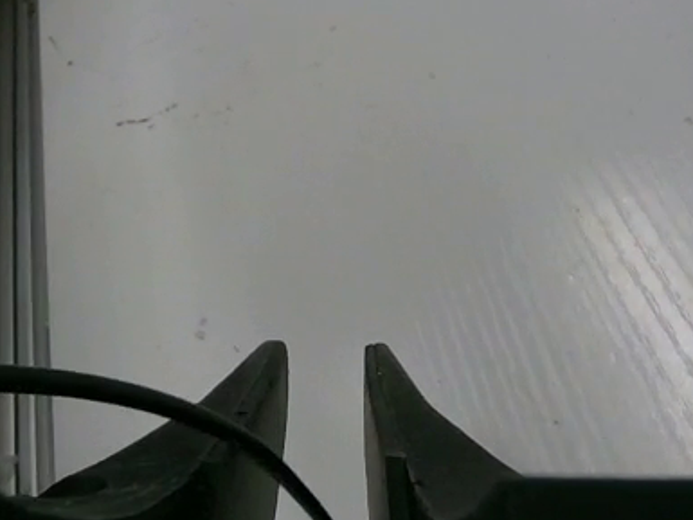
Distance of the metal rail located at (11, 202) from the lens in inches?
From where the picture was taken, the metal rail located at (11, 202) is about 15.0 inches away.
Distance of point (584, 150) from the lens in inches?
From where the picture was taken, point (584, 150) is about 8.4 inches away.
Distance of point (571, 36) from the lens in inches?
From where the picture was taken, point (571, 36) is about 9.1 inches away.
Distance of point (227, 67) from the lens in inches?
From where the picture was taken, point (227, 67) is about 12.5 inches away.
